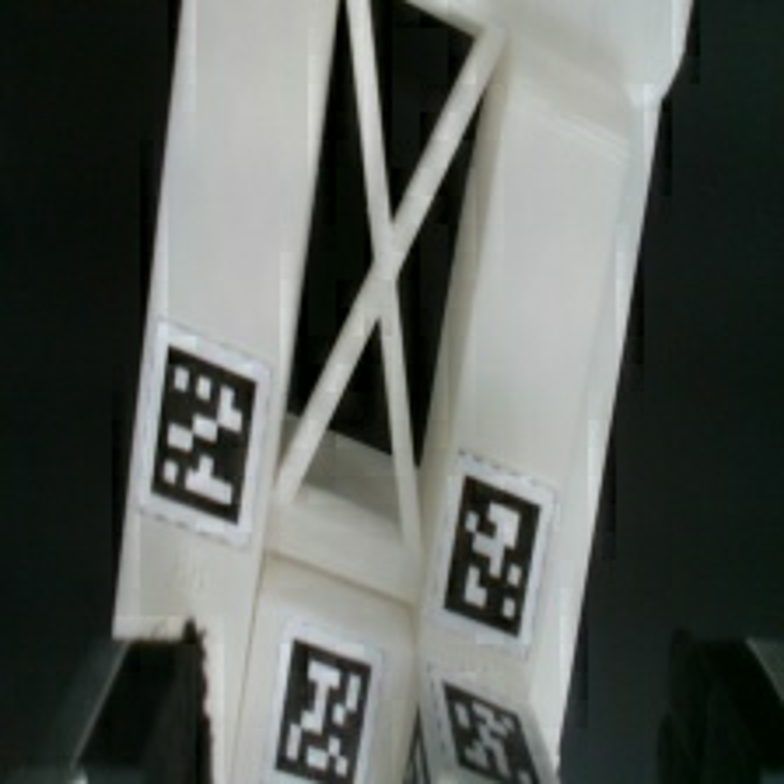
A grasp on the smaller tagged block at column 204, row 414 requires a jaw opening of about 0.025 metres.
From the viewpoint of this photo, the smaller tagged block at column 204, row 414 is 0.124 metres away.
